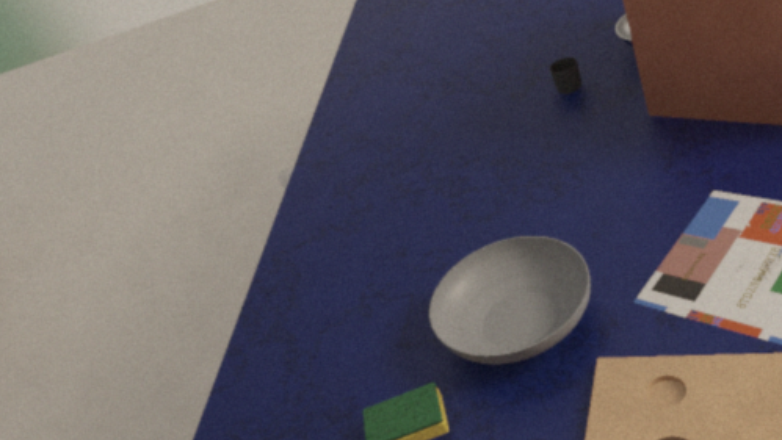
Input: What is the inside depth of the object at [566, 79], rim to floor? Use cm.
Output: 4cm.
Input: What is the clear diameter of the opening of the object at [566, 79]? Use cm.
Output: 5cm.
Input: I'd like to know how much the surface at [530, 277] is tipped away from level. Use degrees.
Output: 25 degrees.
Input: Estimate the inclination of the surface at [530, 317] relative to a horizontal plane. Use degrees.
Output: 0 degrees.
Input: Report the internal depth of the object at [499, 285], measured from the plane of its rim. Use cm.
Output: 5cm.
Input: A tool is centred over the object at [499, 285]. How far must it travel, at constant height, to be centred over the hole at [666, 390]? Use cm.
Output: 21cm.
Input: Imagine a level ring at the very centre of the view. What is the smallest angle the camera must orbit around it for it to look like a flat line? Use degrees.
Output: 33 degrees.
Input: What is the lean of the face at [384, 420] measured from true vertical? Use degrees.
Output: 90 degrees.
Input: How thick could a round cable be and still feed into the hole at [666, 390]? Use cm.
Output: 4cm.
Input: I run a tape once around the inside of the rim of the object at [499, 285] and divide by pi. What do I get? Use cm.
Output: 19cm.
